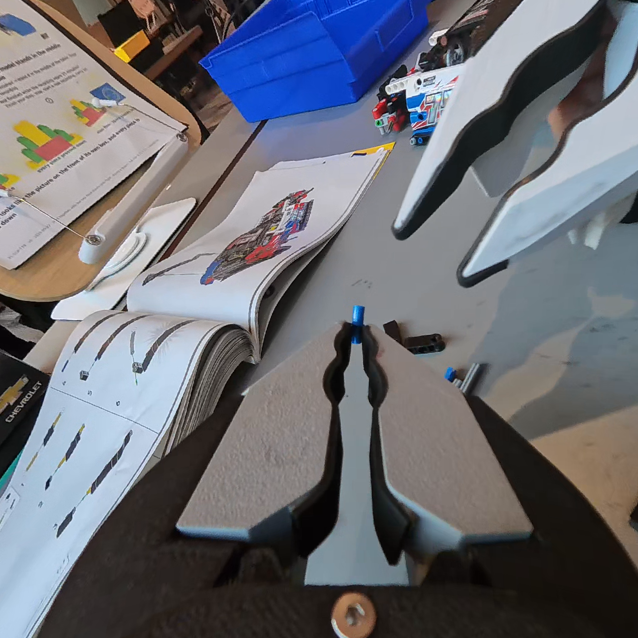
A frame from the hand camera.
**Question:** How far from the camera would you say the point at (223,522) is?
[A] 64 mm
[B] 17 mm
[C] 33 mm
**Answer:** A

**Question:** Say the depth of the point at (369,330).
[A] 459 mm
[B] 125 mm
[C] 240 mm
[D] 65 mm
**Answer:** B

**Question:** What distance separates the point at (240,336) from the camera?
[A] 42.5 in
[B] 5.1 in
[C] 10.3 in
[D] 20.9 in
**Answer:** C

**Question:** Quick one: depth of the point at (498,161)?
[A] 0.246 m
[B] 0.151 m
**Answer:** B

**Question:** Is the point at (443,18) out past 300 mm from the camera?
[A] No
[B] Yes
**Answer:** B

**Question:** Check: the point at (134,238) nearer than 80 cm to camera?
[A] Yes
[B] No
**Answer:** A

